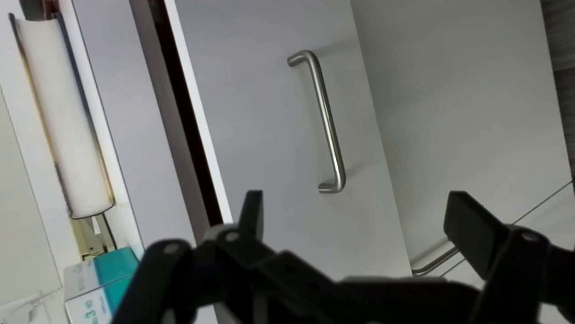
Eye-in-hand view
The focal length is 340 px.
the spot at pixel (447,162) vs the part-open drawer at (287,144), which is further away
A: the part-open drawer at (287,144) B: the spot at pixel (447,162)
B
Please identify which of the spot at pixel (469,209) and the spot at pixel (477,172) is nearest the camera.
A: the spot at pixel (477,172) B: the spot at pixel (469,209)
B
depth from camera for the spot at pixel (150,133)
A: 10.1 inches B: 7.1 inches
A
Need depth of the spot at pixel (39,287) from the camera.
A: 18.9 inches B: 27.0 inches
B
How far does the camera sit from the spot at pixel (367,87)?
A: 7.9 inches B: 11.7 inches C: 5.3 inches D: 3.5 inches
B
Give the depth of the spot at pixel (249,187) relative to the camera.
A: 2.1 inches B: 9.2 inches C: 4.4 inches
B
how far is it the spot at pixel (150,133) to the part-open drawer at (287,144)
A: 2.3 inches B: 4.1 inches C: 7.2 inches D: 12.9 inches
B
